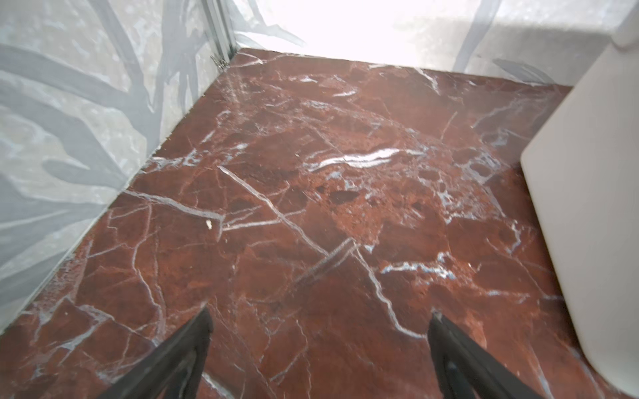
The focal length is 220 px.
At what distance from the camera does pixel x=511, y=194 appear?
about 21.0 centimeters
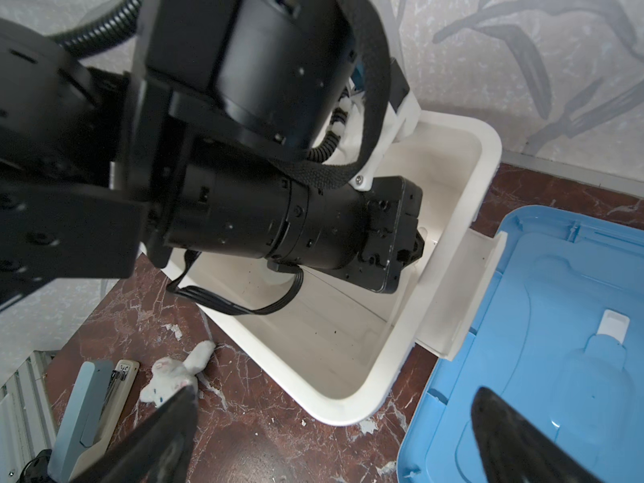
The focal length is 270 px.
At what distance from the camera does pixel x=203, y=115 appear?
about 8.8 centimeters
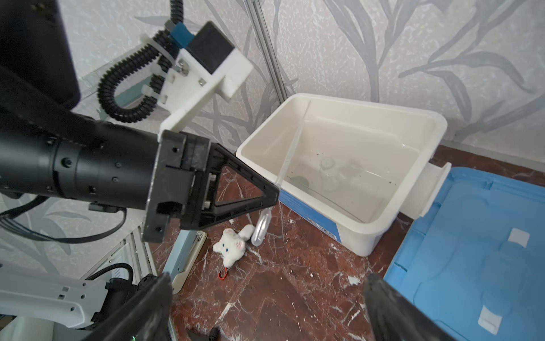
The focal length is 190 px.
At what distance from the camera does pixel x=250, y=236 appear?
about 48.8 centimeters
